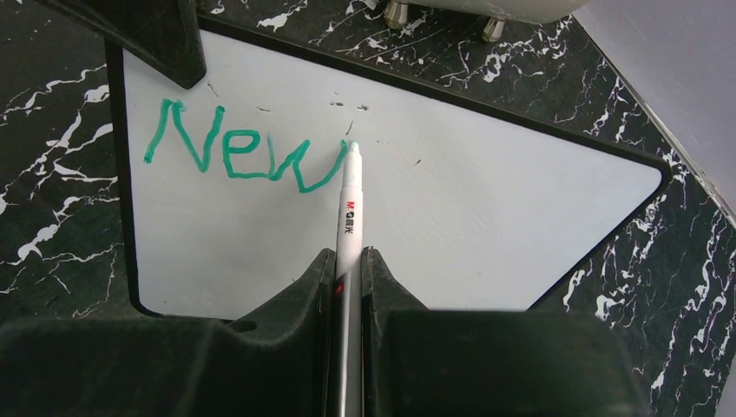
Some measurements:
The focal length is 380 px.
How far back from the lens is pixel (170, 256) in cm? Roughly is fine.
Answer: 23 centimeters
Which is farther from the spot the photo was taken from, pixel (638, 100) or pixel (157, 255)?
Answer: pixel (638, 100)
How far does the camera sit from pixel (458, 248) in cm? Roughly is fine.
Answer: 25 centimeters
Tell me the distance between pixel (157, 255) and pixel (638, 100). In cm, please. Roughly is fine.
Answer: 63 centimeters
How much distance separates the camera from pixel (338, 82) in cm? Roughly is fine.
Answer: 16 centimeters
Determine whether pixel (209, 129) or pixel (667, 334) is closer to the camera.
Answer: pixel (209, 129)
